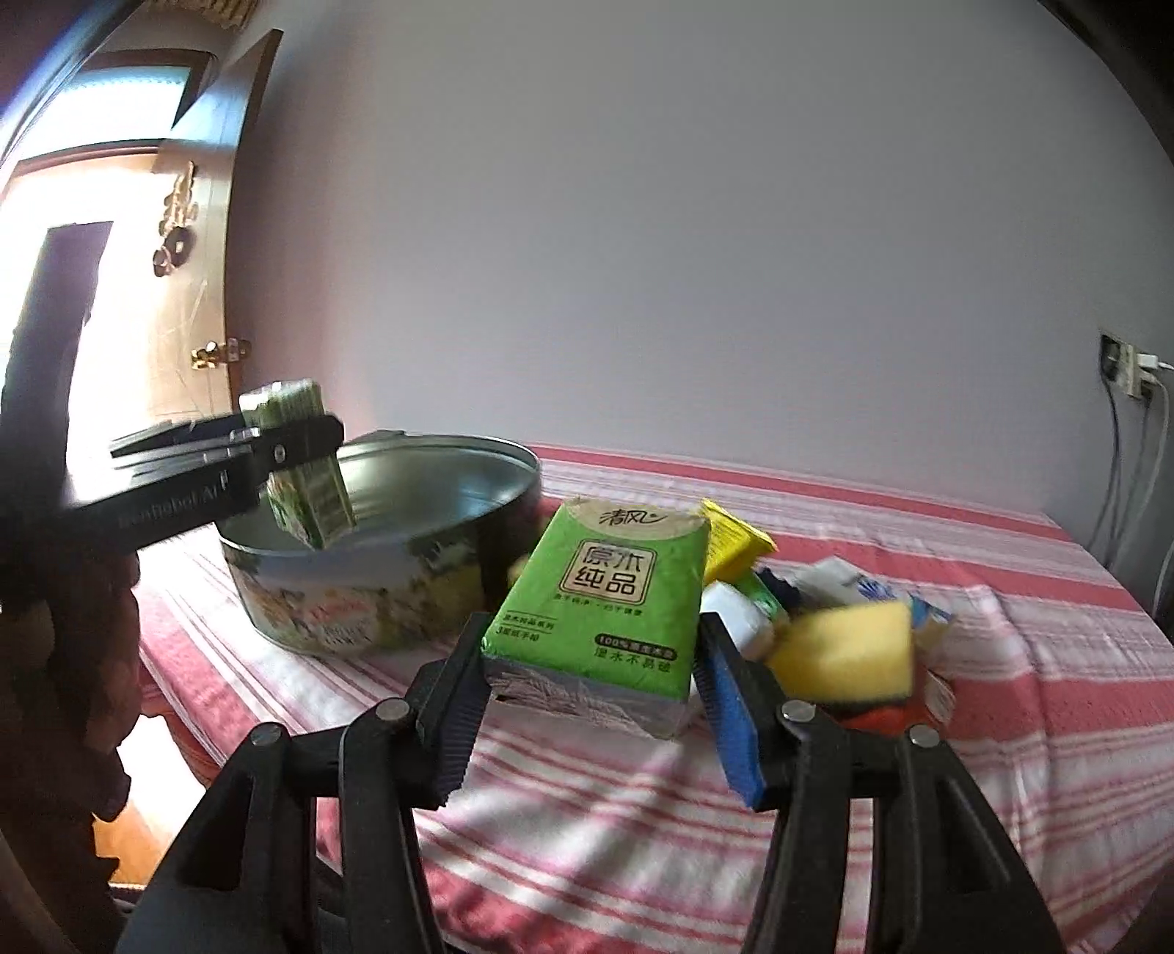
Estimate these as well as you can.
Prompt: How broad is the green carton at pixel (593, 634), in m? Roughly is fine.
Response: About 0.05 m, judging by the image.

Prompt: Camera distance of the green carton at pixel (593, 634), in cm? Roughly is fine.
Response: 10 cm, roughly.

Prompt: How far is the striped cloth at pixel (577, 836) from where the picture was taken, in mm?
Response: 153 mm, roughly.

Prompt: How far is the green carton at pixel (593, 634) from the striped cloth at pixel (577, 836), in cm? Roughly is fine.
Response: It's about 12 cm.

